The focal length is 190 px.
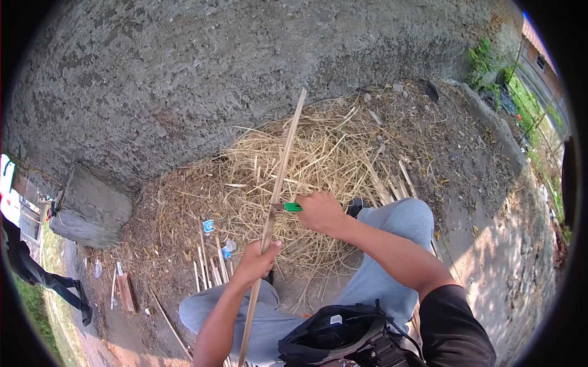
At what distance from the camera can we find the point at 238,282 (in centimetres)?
31.1

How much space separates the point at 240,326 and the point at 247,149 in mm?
735

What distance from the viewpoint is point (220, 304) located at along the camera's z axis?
298 mm

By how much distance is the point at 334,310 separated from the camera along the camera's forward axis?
0.32m

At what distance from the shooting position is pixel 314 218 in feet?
1.26

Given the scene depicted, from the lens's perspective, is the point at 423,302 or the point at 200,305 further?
the point at 200,305

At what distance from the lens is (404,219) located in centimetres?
33.8

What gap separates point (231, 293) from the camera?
0.996ft

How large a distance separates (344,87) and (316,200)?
0.90 metres

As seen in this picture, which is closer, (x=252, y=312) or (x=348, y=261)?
(x=252, y=312)

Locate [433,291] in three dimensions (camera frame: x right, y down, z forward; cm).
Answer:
(24.9, 18.4, 20.9)

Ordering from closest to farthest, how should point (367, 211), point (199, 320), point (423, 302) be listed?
point (423, 302) < point (199, 320) < point (367, 211)

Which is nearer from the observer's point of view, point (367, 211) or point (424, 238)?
point (424, 238)

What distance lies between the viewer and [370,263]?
0.38 metres

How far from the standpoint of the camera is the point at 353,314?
0.980 feet

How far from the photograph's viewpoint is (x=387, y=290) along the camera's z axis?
0.33m

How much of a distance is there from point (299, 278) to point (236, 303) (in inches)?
19.23

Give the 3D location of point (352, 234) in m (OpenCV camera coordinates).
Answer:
(0.129, 0.102, 0.355)

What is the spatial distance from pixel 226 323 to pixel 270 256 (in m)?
0.18

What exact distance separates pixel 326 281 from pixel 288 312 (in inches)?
8.65

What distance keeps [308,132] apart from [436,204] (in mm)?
796

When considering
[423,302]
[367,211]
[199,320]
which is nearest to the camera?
[423,302]

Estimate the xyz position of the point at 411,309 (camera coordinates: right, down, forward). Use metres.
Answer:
(0.308, 0.313, 0.317)
